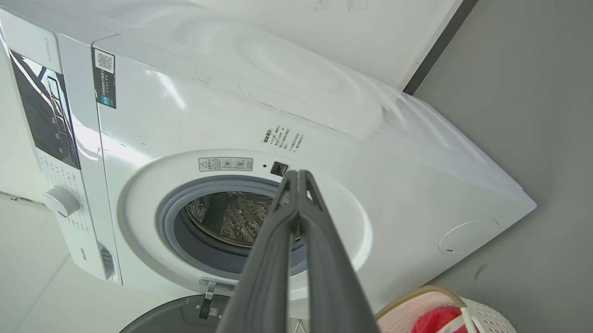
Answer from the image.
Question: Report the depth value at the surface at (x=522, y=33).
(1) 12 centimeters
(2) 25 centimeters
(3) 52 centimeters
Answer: 3

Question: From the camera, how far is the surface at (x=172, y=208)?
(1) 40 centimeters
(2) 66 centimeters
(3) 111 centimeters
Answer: 1

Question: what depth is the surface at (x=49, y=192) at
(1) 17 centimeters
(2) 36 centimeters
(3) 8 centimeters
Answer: 2

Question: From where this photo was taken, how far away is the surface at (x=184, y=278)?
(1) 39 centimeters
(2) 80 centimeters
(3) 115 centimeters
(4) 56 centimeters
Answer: 4

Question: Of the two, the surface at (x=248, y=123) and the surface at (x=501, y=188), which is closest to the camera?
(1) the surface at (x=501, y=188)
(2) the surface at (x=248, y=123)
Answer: 2

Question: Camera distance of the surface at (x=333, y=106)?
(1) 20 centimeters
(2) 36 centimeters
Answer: 2

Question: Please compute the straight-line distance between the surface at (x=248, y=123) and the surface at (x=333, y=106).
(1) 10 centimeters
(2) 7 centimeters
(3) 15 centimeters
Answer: 3

